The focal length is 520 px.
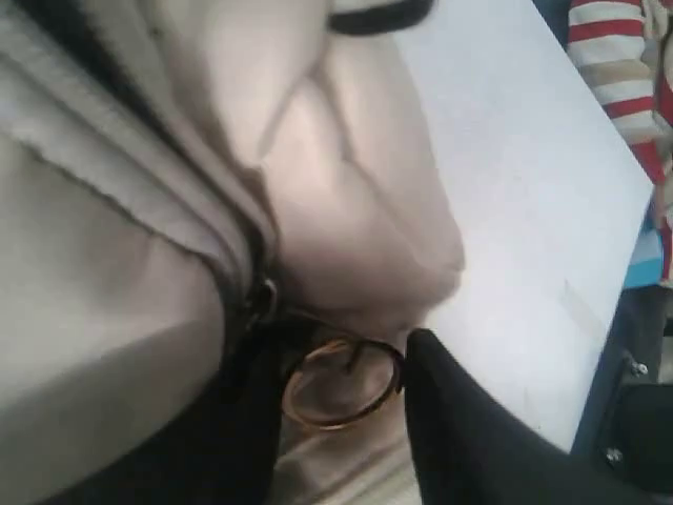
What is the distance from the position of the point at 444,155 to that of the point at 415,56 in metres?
0.075

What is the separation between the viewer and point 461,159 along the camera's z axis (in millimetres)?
363

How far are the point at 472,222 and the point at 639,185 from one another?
258 mm

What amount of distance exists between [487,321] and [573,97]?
267 mm

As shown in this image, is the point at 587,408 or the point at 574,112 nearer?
the point at 587,408

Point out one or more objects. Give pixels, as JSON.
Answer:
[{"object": "brass-coloured ring", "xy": [307, 417]}]

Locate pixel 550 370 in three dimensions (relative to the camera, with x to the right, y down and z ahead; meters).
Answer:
(0.144, 0.094, 0.350)

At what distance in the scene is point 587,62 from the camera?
0.777 meters

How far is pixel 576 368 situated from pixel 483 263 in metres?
0.106

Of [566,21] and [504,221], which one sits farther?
[566,21]

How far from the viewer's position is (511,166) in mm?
395

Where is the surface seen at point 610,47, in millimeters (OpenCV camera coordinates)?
(395, -261, 752)

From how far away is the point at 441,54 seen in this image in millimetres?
386

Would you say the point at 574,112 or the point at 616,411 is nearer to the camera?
the point at 616,411

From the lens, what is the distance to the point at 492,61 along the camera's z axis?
42.2 cm

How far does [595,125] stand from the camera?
0.490 meters

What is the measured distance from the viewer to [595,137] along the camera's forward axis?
0.484m

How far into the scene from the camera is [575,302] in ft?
1.280
